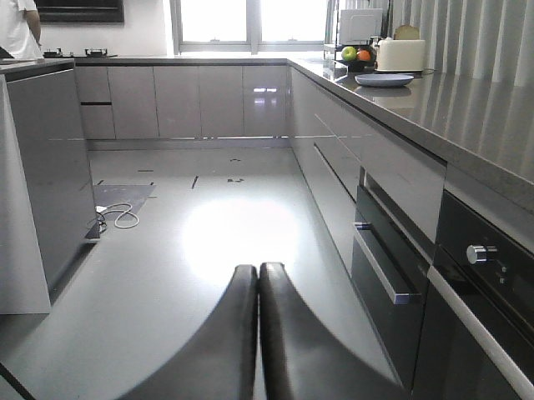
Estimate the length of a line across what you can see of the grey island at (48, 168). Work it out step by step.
True size ≈ 98.9 cm
Opposite edges: (48, 60), (48, 311)
Size in pixels = 311 - 60 = 251 px
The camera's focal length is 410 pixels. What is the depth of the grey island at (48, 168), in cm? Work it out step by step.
Distance = focal length · true size / size in pixels = 410 · 98.9 / 251 = 161.5 cm
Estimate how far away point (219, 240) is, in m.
2.169
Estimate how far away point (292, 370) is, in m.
0.066
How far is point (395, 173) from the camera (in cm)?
109.6
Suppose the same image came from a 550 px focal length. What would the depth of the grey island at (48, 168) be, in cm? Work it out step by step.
Distance = focal length · true size / size in pixels = 550 · 98.9 / 251 = 216.7 cm
